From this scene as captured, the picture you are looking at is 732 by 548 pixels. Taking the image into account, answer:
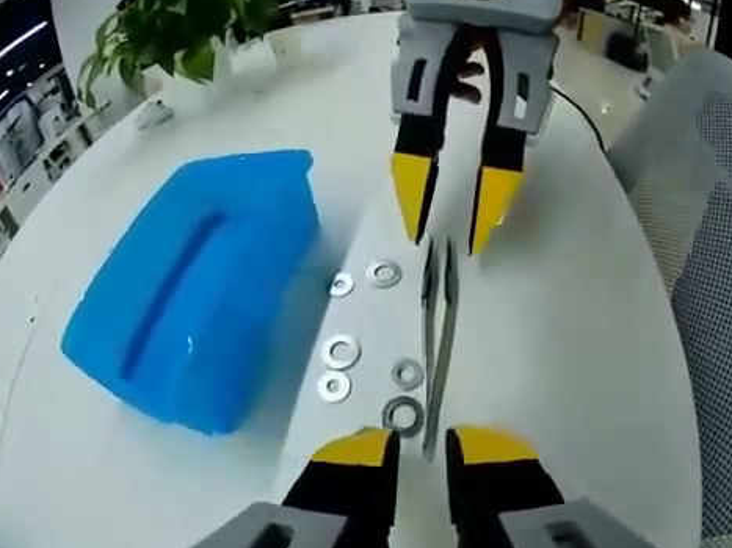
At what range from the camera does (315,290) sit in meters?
0.190

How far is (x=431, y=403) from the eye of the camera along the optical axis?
138mm

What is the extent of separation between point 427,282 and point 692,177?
252 millimetres

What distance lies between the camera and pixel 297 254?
0.198 meters

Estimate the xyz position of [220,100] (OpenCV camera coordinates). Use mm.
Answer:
(-282, -315, 512)

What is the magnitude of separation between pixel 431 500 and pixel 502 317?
97 millimetres

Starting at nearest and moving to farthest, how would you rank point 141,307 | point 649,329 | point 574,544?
point 574,544 < point 649,329 < point 141,307

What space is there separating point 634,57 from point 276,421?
5.106 metres

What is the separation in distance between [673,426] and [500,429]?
0.096 meters

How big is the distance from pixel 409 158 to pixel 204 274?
0.156 metres

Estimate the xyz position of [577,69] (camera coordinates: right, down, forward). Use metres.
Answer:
(2.161, -2.262, 2.520)

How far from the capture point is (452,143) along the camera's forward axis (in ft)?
0.903

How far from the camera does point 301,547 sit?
4.7cm

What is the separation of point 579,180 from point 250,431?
0.942ft

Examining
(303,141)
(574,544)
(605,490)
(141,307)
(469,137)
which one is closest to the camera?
(574,544)

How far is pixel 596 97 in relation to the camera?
197.9cm

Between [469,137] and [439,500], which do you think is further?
[469,137]

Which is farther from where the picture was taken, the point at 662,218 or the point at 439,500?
the point at 662,218

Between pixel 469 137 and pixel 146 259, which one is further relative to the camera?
pixel 469 137

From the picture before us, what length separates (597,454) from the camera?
0.103 metres

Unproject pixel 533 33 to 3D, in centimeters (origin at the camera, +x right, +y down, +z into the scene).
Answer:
(7.9, -12.6, 12.1)

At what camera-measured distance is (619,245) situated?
6.83 inches

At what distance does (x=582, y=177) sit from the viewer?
0.223 meters
